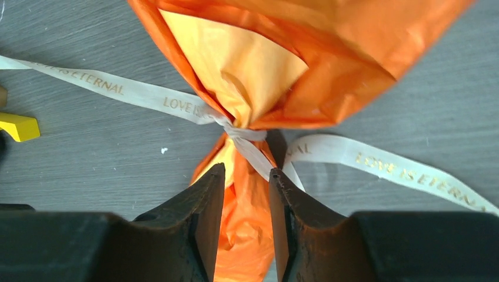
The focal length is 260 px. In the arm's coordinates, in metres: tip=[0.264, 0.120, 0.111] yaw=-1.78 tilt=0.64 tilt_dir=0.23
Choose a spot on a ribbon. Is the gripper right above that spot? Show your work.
Ribbon: at (319, 148)
Spot straight below the gripper: (264, 148)
Gap right in the image: about 0.038 m
Gap up in the image: about -0.014 m
Image right, in the arm's axes = (cos(yaw), sin(yaw)) = (cos(-1.78), sin(-1.78)) = (-0.208, -0.978)
Image up, in the arm's axes = (-sin(yaw), cos(yaw)) = (0.978, -0.208)
Move = gap right * image right + gap up * image up = 0.038 * (-0.208, -0.978) + (-0.014) * (0.978, -0.208) = (-0.022, -0.034) m
Target = tip + move = (0.264, 0.120) + (-0.022, -0.034) = (0.242, 0.086) m
Distance to move = sqrt((-0.022)^2 + (-0.034)^2) = 0.040 m
Lined up (within 0.02 m)? 0.040 >= 0.02, so no
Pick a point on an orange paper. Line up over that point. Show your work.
Orange paper: at (286, 61)
Spot straight below the gripper: (264, 148)
Gap right in the image: about 0.015 m
Gap up in the image: about 0.061 m
Image right, in the arm's axes = (cos(yaw), sin(yaw)) = (cos(-1.78), sin(-1.78)) = (-0.208, -0.978)
Image up, in the arm's axes = (-sin(yaw), cos(yaw)) = (0.978, -0.208)
Move = gap right * image right + gap up * image up = 0.015 * (-0.208, -0.978) + 0.061 * (0.978, -0.208) = (0.057, -0.027) m
Target = tip + move = (0.264, 0.120) + (0.057, -0.027) = (0.321, 0.093) m
Distance to move = sqrt(0.057^2 + (-0.027)^2) = 0.063 m
Already lined up (within 0.02 m)? 0.063 >= 0.02, so no
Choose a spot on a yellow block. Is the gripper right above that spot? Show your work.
Yellow block: at (19, 126)
Spot straight below the gripper: (264, 148)
Gap right in the image: about -0.319 m
Gap up in the image: about -0.017 m (measured in the arm's xy plane; from this camera angle, the point appears above the landing spot)
Image right, in the arm's axes = (cos(yaw), sin(yaw)) = (cos(-1.78), sin(-1.78)) = (-0.208, -0.978)
Image up, in the arm's axes = (-sin(yaw), cos(yaw)) = (0.978, -0.208)
Move = gap right * image right + gap up * image up = -0.319 * (-0.208, -0.978) + (-0.017) * (0.978, -0.208) = (0.050, 0.316) m
Target = tip + move = (0.264, 0.120) + (0.050, 0.316) = (0.314, 0.436) m
Distance to move = sqrt(0.050^2 + 0.316^2) = 0.320 m
Lined up (within 0.02 m)? 0.320 >= 0.02, so no
